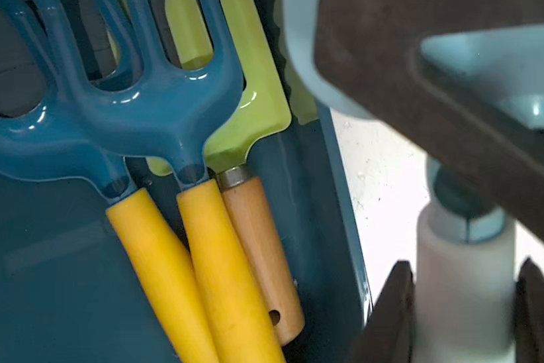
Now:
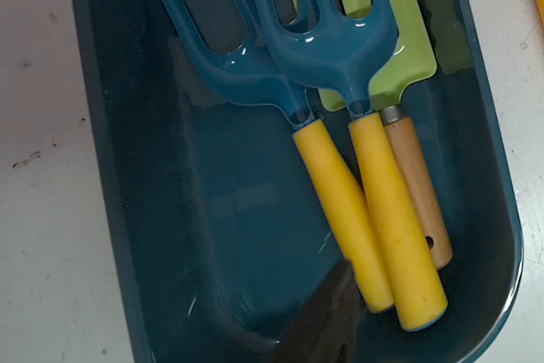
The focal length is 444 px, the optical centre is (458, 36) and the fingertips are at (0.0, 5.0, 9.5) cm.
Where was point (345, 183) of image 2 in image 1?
[171, 263]
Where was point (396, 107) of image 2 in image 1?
[241, 168]
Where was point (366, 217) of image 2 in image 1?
[197, 299]
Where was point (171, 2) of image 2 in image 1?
out of view
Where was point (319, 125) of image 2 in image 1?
[142, 195]
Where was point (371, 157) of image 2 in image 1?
[203, 233]
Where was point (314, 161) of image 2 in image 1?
[133, 240]
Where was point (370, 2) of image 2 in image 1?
[212, 50]
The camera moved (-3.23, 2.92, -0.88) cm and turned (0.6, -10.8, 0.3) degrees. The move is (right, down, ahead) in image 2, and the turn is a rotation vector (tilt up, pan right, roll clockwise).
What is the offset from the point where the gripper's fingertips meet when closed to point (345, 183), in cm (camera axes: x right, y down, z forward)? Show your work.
In image 1: (171, 263)
Lens distortion: small
Without the rotation = (171, 263) rotated by (-0.6, 10.8, -0.3) degrees = (278, 248)
Shift in x = 278 - 345 = -67 px
Pixels from centre = 278 - 458 = -180 px
Depth = (focal length * move right - pixels from centre * move ahead) / shift = (444 * (-3.23) - (-180) * (-0.88)) / (-67) = (-1434.12 - 158.4) / (-67) = -1592.52 / (-67) = 23.8 cm
Right of the camera ~ -6.1 cm
Down from the camera ~ 7.3 cm
From the fingertips = (right, down, depth) - fingertips = (-6.1, 7.3, 23.8) - (0.0, 5.0, 9.5) = (-6.1, 2.3, 14.3) cm
Would the fingertips close on that exact spot? no
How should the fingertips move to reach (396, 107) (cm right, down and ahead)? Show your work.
In image 1: (241, 168)
Lens distortion: small
Without the rotation = (241, 168) rotated by (-0.6, 10.8, -0.3) degrees = (337, 165)
Shift in x = 337 - 396 = -59 px
Pixels from centre = 337 - 458 = -121 px
Depth = (focal length * move right - pixels from centre * move ahead) / shift = (444 * (-3.23) - (-121) * (-0.88)) / (-59) = (-1434.12 - 106.48) / (-59) = -1540.6 / (-59) = 26.1 cm
Right of the camera ~ -3.6 cm
Down from the camera ~ 3.9 cm
From the fingertips = (right, down, depth) - fingertips = (-3.6, 3.9, 26.1) - (0.0, 5.0, 9.5) = (-3.6, -1.1, 16.6) cm
Would the fingertips close on that exact spot? no
